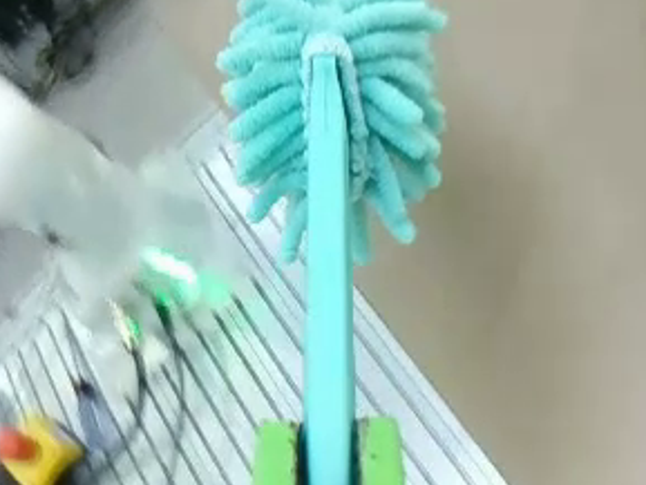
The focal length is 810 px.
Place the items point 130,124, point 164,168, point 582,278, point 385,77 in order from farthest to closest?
point 130,124
point 164,168
point 582,278
point 385,77

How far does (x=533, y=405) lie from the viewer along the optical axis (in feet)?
1.922

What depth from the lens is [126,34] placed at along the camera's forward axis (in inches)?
88.00

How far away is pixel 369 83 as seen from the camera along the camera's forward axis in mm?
210

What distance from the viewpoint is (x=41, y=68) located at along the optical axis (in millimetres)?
2273

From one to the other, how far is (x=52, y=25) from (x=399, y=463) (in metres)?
2.279

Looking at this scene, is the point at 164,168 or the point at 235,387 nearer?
the point at 235,387

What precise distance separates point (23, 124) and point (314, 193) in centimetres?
52.3

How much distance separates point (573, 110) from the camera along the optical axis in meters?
0.650

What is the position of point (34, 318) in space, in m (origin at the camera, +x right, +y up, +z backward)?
(-0.379, -0.101, -1.015)

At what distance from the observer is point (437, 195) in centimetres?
68.0

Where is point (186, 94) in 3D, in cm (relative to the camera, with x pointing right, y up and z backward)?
(-35.1, 38.2, -204.7)

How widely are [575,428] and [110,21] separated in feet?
6.771

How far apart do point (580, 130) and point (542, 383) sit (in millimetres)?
210

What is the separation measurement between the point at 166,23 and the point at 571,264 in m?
0.540

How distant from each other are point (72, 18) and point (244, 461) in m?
1.806

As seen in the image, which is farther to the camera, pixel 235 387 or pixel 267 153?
pixel 235 387

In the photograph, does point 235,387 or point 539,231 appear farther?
point 235,387

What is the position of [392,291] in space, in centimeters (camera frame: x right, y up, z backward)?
(5.7, -4.1, -66.7)

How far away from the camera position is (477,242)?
2.134 feet

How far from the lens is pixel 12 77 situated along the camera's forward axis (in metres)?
2.227

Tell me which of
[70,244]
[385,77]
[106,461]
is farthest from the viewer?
[106,461]

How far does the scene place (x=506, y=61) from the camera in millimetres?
691
